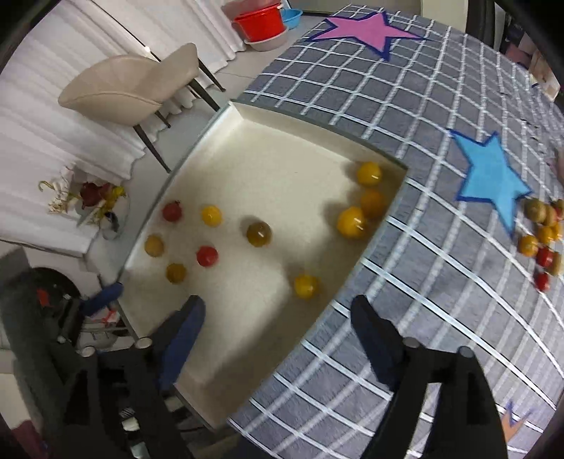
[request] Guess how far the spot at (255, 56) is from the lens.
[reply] About 112.1 cm.
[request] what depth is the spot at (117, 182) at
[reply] 122.6 cm or so.
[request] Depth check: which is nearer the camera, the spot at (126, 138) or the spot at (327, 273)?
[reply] Going with the spot at (327, 273).
